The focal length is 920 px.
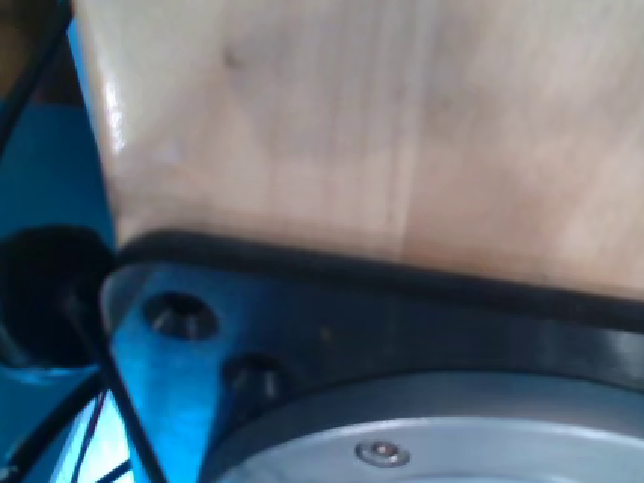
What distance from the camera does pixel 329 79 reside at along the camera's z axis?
0.114m

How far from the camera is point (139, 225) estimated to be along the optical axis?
13.8 cm

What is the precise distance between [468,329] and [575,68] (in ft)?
0.144

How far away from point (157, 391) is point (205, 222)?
0.130 ft

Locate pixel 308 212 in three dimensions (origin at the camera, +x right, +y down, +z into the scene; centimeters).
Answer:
(-0.2, -0.4, 13.0)

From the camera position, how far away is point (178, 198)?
0.133 m

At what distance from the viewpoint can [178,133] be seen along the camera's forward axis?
0.124 m

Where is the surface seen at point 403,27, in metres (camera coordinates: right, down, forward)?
(0.009, -0.025, 0.107)

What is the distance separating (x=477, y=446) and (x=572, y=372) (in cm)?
1.8

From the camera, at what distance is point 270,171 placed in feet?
0.414

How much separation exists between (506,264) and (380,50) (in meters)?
0.039

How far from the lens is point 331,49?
0.111 m

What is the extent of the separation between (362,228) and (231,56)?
0.032m

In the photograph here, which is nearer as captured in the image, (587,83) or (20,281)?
(587,83)

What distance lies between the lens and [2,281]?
14.5 cm

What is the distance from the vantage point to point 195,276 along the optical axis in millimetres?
136

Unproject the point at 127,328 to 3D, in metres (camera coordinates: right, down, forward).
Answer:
(-0.031, 0.014, 0.148)

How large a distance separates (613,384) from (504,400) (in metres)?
0.017

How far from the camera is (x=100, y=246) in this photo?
0.507 feet

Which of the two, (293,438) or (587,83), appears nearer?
(587,83)
